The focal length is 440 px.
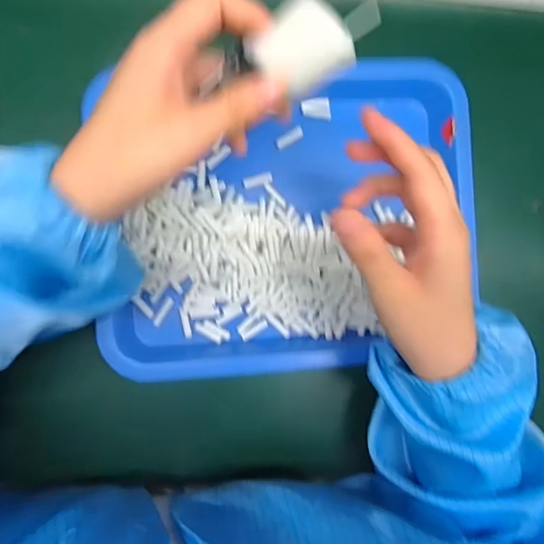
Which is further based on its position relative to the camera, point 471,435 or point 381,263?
point 471,435

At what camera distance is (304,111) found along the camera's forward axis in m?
0.354

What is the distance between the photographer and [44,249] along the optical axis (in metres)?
0.190

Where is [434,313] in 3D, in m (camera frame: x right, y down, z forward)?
(0.085, 0.022, 0.232)

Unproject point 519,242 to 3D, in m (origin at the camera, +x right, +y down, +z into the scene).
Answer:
(0.234, -0.028, 0.420)

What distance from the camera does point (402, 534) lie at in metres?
0.248

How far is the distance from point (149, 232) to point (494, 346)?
0.790 feet

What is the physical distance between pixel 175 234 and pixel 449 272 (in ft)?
0.644

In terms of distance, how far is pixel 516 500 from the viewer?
28.0cm

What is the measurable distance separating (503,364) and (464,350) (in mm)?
27

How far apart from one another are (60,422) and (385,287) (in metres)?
0.300

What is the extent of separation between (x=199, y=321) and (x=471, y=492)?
0.713 ft

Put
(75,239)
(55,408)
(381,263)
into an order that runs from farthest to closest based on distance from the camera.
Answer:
(55,408) → (381,263) → (75,239)

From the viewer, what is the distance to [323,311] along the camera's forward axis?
351 mm

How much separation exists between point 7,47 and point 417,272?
34.6cm

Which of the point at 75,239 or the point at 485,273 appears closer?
the point at 75,239

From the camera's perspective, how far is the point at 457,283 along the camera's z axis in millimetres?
231

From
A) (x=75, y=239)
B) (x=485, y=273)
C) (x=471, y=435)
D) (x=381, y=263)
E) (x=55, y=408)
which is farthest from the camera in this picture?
(x=485, y=273)

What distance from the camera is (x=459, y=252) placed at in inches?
8.94

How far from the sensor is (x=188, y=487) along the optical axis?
35.1cm

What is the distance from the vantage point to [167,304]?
1.119 ft

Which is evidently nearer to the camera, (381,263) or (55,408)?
(381,263)

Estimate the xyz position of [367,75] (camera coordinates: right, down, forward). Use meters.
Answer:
(0.077, -0.159, 0.359)
